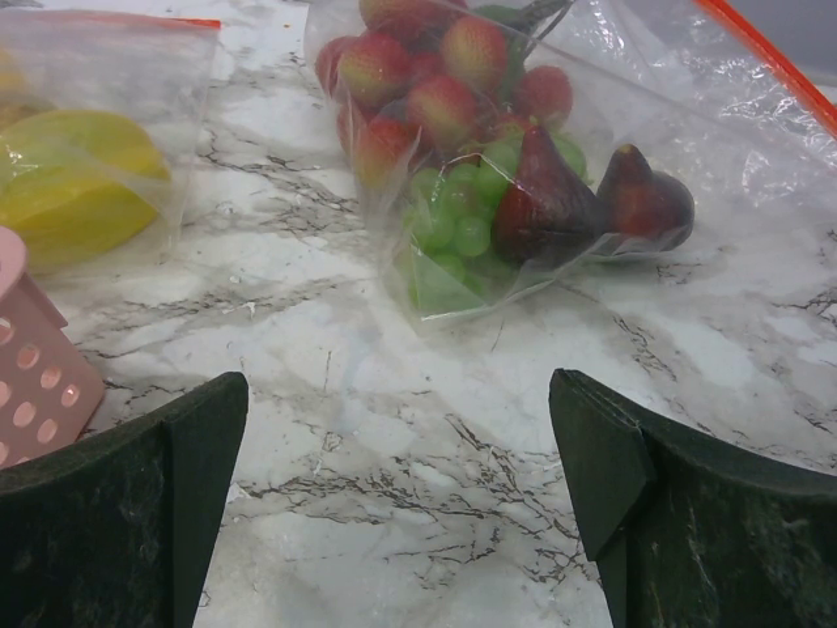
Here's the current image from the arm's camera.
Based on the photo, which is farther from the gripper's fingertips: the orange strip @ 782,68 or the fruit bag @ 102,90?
the fruit bag
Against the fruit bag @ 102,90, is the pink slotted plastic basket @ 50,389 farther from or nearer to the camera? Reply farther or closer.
closer
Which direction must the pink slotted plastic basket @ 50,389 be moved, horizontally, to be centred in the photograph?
right
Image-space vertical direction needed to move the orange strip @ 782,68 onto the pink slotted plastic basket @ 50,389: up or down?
down
